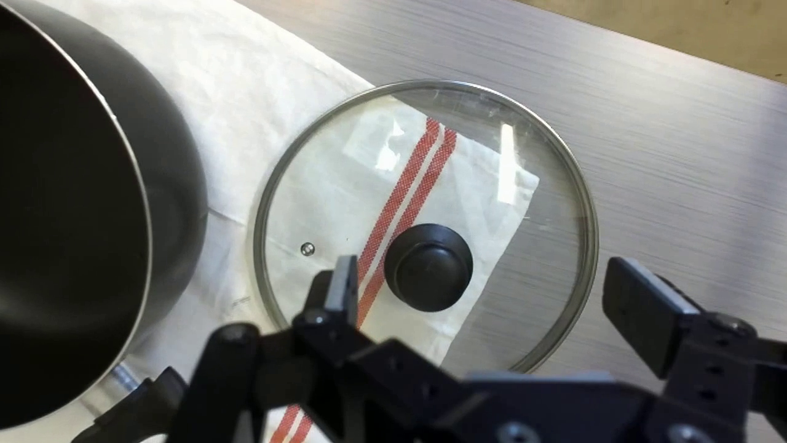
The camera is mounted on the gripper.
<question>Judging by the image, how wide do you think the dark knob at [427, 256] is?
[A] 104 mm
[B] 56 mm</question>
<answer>B</answer>
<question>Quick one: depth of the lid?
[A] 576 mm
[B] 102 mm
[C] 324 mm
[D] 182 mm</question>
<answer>C</answer>
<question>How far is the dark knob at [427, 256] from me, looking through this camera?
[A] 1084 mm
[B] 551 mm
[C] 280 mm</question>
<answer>C</answer>
